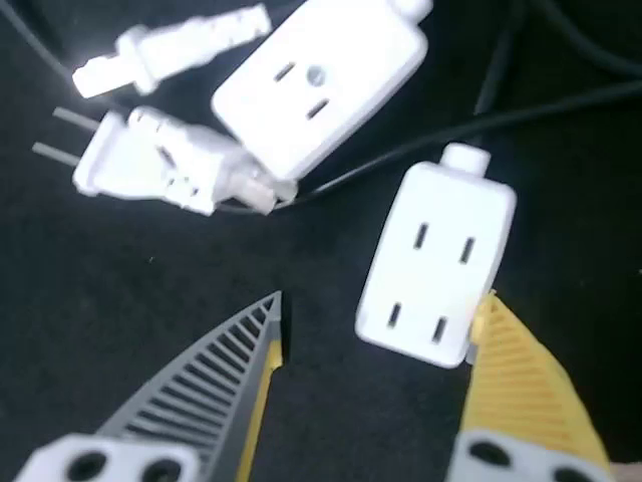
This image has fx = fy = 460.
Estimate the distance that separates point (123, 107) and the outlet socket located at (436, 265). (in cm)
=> 10.7 cm
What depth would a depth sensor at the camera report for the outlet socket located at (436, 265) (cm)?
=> 11.9 cm
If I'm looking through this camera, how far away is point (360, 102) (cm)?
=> 11.5 cm
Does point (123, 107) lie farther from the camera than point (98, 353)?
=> no
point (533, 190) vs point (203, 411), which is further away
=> point (533, 190)
